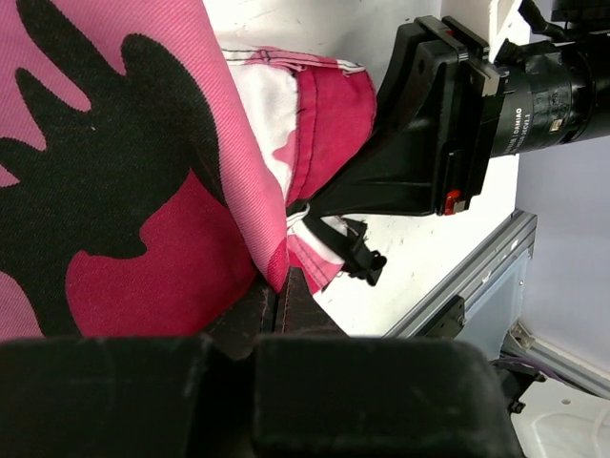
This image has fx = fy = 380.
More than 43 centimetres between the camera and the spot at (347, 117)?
no
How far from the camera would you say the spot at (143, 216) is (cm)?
14.3 centimetres
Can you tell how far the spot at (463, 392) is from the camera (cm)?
3.1 centimetres
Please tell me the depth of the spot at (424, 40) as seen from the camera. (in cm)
19.6 centimetres
